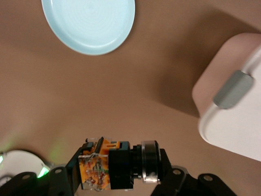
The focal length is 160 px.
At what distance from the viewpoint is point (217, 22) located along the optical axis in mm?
342

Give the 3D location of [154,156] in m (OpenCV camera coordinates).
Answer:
(0.018, 0.045, 0.123)

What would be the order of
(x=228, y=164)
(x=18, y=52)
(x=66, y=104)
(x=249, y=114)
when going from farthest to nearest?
(x=228, y=164)
(x=66, y=104)
(x=18, y=52)
(x=249, y=114)

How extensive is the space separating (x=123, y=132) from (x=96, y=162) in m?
0.39

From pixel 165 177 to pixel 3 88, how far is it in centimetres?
50.5

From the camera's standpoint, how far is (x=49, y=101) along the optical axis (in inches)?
17.80

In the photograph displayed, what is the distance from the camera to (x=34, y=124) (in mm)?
497

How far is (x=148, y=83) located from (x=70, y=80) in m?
0.21

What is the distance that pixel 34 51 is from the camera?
1.237 ft

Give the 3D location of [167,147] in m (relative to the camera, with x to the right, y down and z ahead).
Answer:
(0.124, 0.164, 0.546)

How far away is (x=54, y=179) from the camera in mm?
101

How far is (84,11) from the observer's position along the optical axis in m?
0.33

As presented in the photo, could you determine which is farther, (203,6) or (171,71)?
(171,71)

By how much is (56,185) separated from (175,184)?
7.0 centimetres

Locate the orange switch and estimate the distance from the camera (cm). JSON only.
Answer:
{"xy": [122, 161], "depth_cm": 12.1}

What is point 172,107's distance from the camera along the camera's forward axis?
459 millimetres

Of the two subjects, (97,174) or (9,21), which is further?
(9,21)

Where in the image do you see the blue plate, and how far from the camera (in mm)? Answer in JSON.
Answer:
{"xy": [88, 24], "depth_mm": 340}

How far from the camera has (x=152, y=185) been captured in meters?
0.67
